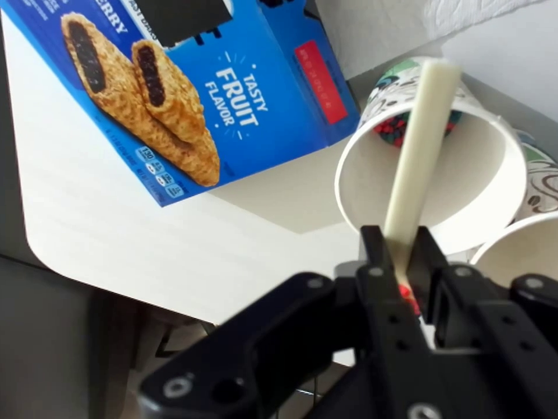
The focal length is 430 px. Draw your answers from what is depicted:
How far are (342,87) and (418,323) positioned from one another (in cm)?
19.3

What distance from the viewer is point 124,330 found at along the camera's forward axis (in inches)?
56.77

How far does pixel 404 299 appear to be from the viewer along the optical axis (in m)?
0.10

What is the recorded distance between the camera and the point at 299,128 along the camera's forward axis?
0.27 metres

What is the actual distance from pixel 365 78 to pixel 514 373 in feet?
0.74

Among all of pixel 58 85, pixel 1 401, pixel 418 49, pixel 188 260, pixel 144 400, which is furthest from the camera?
pixel 1 401

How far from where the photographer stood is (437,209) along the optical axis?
24.2 centimetres

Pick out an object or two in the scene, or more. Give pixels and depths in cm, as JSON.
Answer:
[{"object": "blue pastry box", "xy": [265, 92], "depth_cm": 26.2}, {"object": "handle", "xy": [423, 145], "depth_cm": 13.2}, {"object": "paper cup", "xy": [486, 169], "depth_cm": 22.5}]

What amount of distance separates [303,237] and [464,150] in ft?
0.54

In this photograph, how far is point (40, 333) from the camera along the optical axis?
1045 millimetres

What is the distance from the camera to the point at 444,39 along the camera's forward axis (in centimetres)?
26.0

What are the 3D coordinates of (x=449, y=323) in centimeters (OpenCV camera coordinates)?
(4.9, 3.3, 11.8)

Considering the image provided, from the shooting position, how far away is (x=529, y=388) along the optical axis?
71 mm

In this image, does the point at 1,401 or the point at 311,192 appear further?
the point at 1,401

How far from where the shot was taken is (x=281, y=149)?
0.932 ft

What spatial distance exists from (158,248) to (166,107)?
18.3cm

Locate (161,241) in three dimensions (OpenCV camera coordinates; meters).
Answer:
(-0.111, 0.031, 0.418)

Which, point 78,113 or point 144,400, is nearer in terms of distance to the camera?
point 144,400
